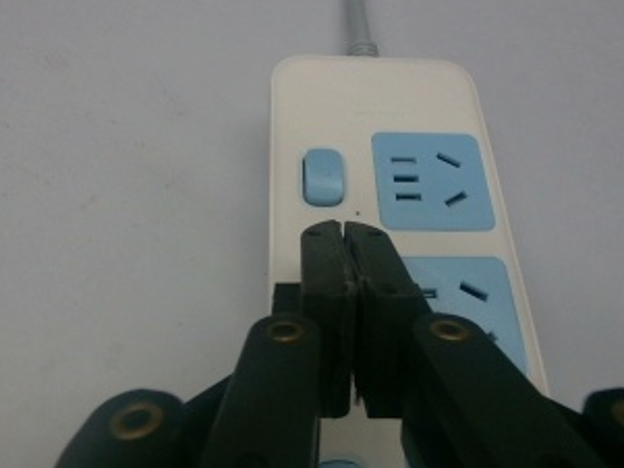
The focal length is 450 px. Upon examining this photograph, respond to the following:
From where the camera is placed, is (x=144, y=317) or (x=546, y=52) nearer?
(x=144, y=317)

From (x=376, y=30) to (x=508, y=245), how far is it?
0.125m

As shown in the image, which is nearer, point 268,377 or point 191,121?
point 268,377

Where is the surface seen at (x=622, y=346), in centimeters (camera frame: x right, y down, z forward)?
(10.4, 3.8, 15.2)

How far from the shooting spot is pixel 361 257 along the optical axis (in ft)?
0.286

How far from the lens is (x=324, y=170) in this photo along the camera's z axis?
132 mm

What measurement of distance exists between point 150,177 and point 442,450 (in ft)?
0.443

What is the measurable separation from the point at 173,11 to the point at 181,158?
7.9cm

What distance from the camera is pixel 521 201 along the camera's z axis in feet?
0.566

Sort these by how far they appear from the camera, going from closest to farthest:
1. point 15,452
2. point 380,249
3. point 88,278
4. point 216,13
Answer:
point 380,249 → point 15,452 → point 88,278 → point 216,13

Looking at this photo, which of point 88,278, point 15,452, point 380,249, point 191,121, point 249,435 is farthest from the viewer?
point 191,121

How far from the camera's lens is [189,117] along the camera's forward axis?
0.571 feet

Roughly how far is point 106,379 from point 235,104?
11.0 cm

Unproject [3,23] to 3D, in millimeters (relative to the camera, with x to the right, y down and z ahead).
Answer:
(-131, -89, 186)

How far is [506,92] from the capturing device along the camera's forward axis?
19.6 centimetres

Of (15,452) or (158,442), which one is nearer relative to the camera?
(158,442)

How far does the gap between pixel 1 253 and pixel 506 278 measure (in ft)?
0.513

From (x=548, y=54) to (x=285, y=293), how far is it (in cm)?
19.1

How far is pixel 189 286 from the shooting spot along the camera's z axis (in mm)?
146

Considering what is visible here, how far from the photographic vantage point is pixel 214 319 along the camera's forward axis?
14.2 centimetres

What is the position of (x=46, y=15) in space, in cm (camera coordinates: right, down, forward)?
(-11.4, -9.4, 19.0)

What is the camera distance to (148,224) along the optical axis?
0.153 m

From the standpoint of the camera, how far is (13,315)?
13.6cm
